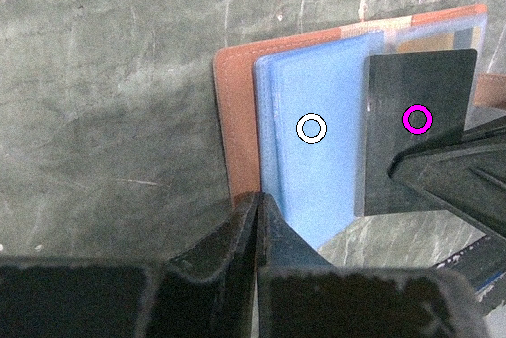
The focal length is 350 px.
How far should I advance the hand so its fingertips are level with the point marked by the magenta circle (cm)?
3.9 centimetres.
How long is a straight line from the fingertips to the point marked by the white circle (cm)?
3.4 centimetres.
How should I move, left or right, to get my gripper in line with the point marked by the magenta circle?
Right.
